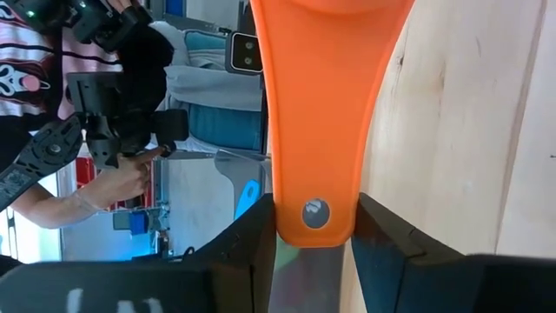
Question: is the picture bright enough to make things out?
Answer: yes, it's well lit and the main objects are easy to make out.

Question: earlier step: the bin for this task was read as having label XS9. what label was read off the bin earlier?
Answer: the bin's label was XS9.

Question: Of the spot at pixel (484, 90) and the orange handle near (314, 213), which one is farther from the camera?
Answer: the spot at pixel (484, 90)

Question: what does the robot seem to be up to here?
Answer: it seems to be picking up or moving a utensil over a wooden surface.

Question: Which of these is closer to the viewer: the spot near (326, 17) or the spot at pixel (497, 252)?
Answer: the spot near (326, 17)

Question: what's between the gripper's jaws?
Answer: the end of an orange utensil handle

